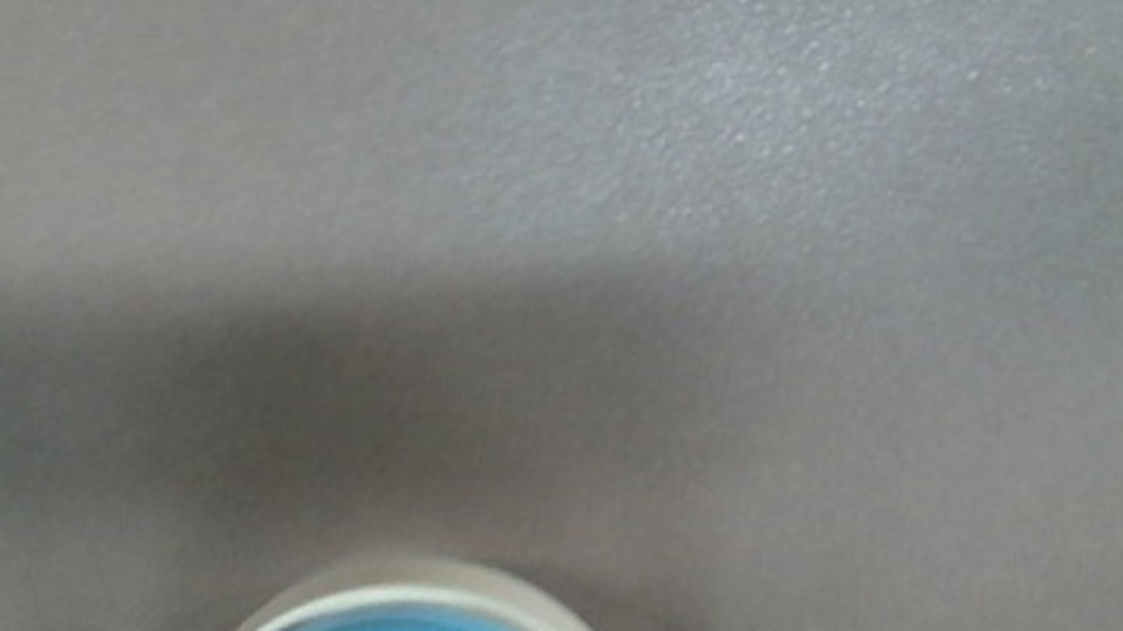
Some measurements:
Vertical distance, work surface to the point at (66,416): 0 centimeters
